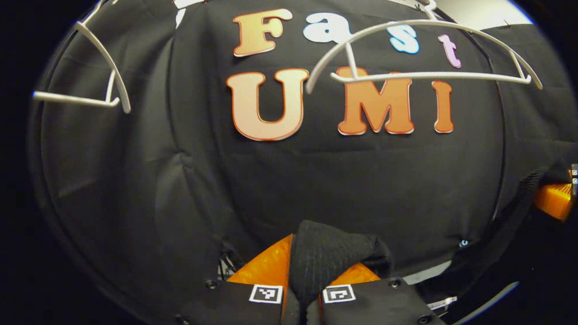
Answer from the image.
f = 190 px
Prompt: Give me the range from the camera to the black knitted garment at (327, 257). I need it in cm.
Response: It's 8.9 cm away.

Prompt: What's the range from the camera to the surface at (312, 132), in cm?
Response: Close to 73.2 cm.

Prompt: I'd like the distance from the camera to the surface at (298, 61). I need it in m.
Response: The surface at (298, 61) sits about 0.680 m away.

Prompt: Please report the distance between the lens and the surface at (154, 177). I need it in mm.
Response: Depth: 624 mm.

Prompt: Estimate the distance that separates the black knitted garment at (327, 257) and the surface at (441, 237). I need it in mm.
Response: About 1326 mm.

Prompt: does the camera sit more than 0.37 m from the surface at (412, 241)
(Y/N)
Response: Y

